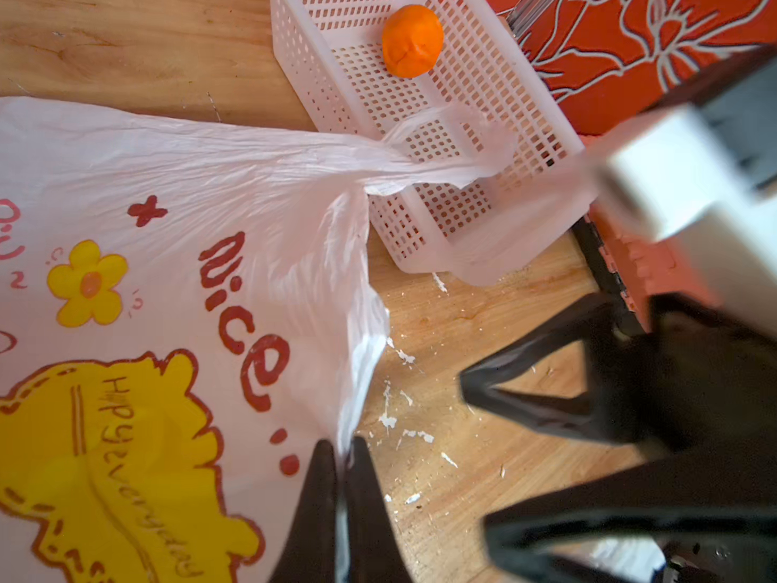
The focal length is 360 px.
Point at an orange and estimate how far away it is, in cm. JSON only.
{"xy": [414, 31], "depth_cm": 41.4}
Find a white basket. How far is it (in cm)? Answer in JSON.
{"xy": [417, 220], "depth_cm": 26.3}
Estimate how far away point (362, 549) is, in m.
0.062
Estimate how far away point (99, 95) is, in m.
0.304
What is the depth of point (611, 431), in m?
0.161
